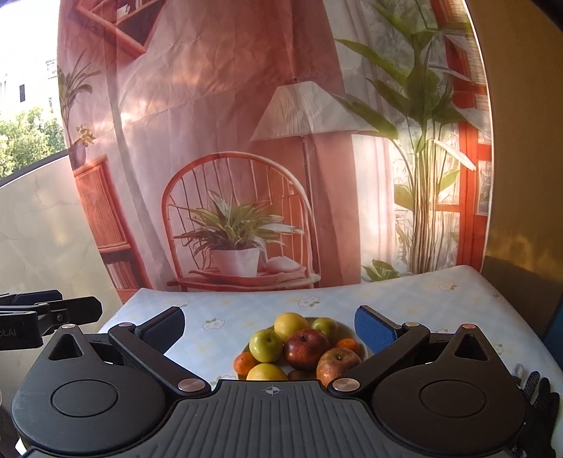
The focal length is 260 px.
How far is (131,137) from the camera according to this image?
1.952 ft

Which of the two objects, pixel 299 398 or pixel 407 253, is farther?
pixel 407 253

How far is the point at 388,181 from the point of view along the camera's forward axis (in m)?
0.557

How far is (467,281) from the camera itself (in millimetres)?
451

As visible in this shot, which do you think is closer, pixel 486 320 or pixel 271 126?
pixel 486 320

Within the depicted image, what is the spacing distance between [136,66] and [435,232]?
2.928ft

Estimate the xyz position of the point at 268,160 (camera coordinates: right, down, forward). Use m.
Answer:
(-0.002, -0.191, 0.574)

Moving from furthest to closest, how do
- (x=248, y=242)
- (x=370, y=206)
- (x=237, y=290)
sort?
(x=237, y=290) > (x=248, y=242) > (x=370, y=206)

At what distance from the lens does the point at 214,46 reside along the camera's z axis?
46.8 cm

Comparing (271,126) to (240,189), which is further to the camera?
(240,189)

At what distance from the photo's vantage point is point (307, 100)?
19.72 inches

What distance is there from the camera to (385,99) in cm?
47.4

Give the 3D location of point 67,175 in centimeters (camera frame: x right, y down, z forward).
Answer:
(-79.3, -27.7, 78.5)

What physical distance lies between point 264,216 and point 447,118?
1.690ft

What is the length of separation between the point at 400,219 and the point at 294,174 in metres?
0.281

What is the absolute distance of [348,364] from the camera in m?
0.294

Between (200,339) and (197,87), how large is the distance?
0.552 m

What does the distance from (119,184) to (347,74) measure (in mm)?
661

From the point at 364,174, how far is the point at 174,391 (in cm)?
59.2

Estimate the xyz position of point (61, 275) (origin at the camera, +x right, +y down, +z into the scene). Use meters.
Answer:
(-0.855, 0.122, 0.827)

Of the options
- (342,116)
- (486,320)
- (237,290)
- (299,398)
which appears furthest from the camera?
(237,290)

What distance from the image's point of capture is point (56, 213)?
0.784 metres

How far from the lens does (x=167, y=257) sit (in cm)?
75.0
